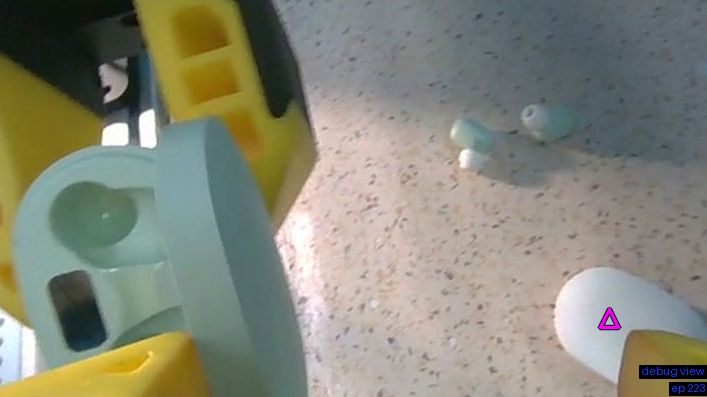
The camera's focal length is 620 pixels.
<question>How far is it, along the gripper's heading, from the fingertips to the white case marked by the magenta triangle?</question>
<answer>11.2 cm</answer>
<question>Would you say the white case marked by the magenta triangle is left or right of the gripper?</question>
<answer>right</answer>
